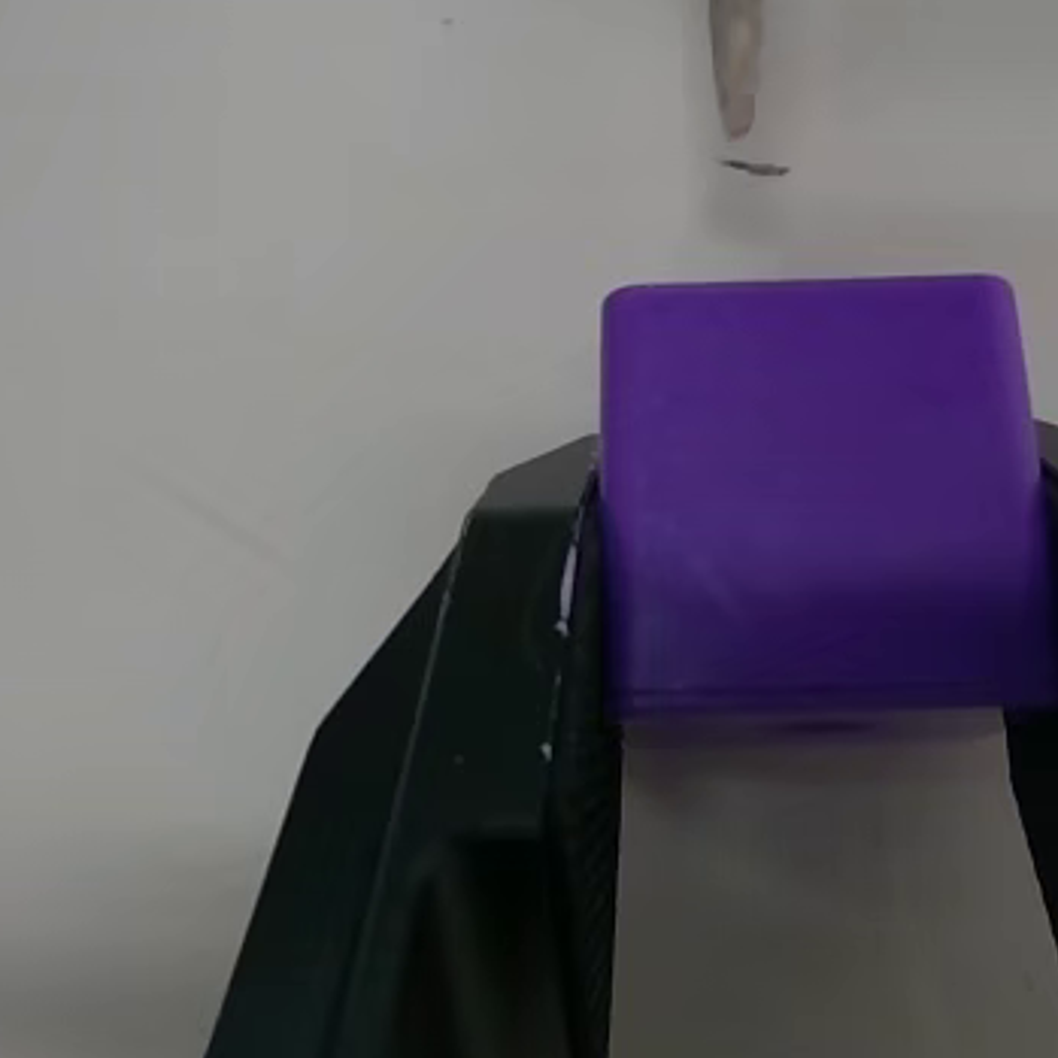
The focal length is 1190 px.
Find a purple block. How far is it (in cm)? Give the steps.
Position in the image: (820, 453)
Opposite edges: (601, 504), (1038, 491)
Span in the image = √((1038 − 601)² + (504 − 491)²) = 437 px
Physical span ≈ 2.8 cm
Distance = focal length × physical span / span in the image = 1190 × 2.8 / 437 = 7.6 cm
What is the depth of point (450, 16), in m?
0.12
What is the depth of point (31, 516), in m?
0.10
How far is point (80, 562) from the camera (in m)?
0.10
